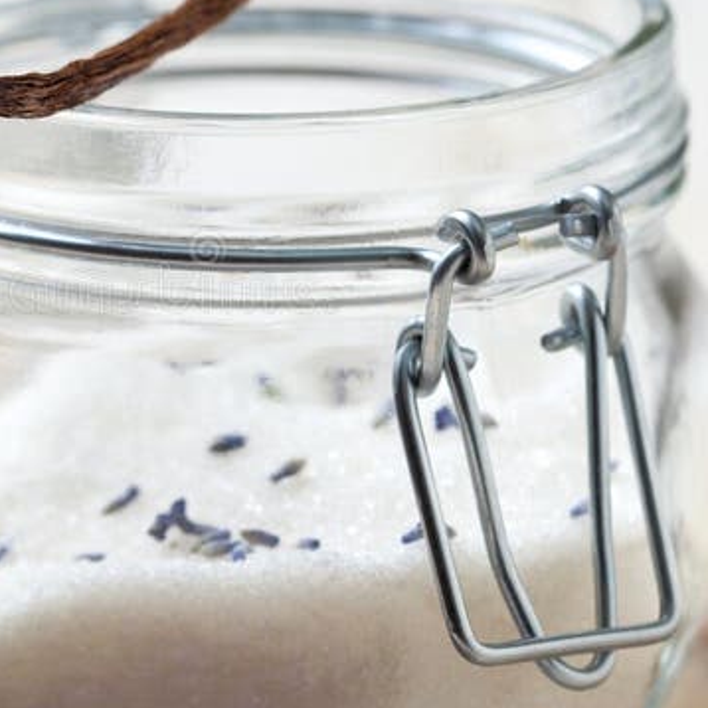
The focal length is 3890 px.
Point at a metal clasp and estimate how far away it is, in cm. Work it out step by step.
Pixel: (600, 356)
Opposite edges: (513, 214), (564, 685)
Apparent size = √((564 − 513)² + (685 − 214)²) = 474 px
Actual size ≈ 5.1 cm
Depth = focal length × actual size / apparent size = 3890 × 5.1 / 474 = 41.9 cm
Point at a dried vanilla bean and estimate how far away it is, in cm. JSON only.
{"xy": [194, 8], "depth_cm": 44.2}
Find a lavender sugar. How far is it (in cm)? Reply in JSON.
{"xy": [196, 578], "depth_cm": 43.0}
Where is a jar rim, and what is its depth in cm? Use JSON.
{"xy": [232, 163], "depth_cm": 42.4}
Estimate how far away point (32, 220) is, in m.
0.434
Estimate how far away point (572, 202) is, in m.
0.428
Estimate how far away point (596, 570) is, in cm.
43.2
